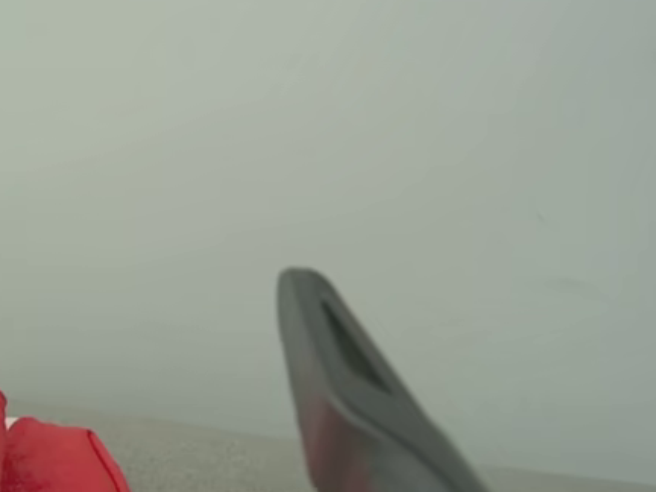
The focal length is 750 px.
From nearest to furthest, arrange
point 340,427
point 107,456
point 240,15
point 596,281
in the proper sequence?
point 340,427 < point 107,456 < point 240,15 < point 596,281

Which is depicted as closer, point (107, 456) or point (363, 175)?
point (107, 456)

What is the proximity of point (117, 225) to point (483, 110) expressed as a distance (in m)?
0.311

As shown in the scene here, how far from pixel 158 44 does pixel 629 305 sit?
0.430 m

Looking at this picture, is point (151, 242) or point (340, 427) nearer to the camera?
point (340, 427)

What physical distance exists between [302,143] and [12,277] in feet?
0.960

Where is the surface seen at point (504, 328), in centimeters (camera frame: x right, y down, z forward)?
(13.9, 6.8, 66.8)

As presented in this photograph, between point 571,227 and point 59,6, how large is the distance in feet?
1.475

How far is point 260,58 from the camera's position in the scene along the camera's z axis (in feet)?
1.999

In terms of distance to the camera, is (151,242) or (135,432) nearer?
(135,432)

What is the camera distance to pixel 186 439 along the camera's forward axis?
470 millimetres

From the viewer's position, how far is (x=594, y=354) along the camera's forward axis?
2.212 ft

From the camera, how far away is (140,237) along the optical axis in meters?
0.644

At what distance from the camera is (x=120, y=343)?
26.30 inches

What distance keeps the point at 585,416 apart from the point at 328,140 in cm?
31.4

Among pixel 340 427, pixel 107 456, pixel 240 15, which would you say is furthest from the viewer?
pixel 240 15

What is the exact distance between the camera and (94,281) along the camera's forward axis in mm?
653

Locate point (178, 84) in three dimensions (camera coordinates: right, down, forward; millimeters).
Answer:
(-122, -136, 612)

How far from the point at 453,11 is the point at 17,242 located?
1.353ft

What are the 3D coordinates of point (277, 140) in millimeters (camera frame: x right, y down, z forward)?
(-42, -88, 626)

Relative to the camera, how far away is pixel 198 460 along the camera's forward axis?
444 millimetres

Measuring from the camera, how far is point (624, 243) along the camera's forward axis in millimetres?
653

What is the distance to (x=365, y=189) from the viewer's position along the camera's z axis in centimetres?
63.7
